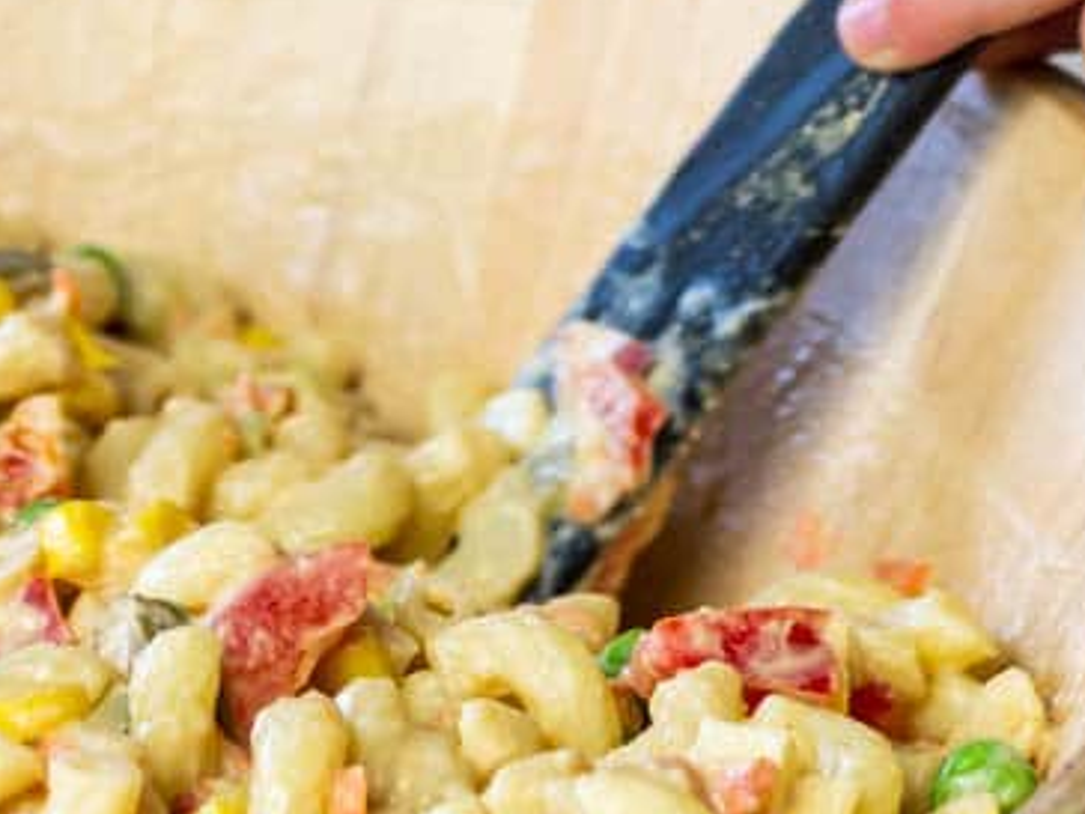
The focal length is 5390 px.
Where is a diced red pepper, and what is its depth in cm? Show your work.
Pixel: (749, 648)
Edges: (639, 645), (839, 657)
Span in the image = sqrt((839 - 639)**2 + (657 - 645)**2) = 200 px
True span ~ 1.9 cm
Distance from the camera = focal length * true span / span in the image = 5390 * 1.9 / 200 = 51.2 cm
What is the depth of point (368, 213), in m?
0.591
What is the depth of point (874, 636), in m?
0.516
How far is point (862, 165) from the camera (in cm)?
53.8
